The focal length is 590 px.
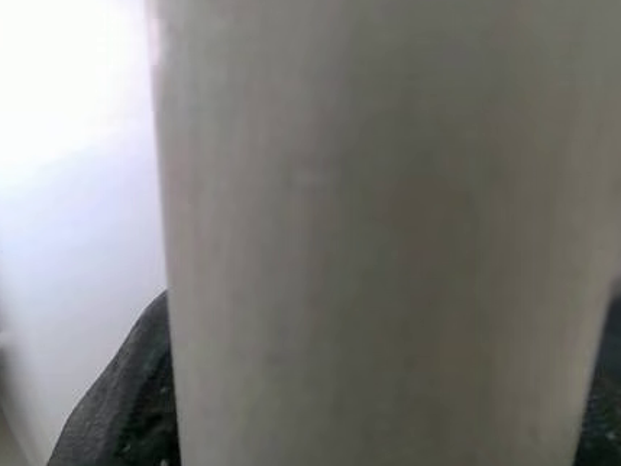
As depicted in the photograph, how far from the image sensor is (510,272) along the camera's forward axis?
0.05 meters

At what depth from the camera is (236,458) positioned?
0.05 metres

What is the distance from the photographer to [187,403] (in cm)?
5.6

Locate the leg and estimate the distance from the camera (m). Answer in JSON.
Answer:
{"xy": [397, 229], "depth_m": 0.050}

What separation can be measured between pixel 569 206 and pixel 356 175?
0.80 inches

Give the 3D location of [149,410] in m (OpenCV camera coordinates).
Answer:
(-0.018, 0.019, 0.063)

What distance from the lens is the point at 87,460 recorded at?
0.06 metres

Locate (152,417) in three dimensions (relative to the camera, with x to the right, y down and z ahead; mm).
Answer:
(-17, 20, 63)

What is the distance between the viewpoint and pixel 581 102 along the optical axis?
5.1 cm

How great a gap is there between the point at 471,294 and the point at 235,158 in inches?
0.96

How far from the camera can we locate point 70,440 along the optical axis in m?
0.06

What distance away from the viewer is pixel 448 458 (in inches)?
2.11

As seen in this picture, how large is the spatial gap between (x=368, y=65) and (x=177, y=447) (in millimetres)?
43

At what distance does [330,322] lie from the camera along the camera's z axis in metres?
0.05
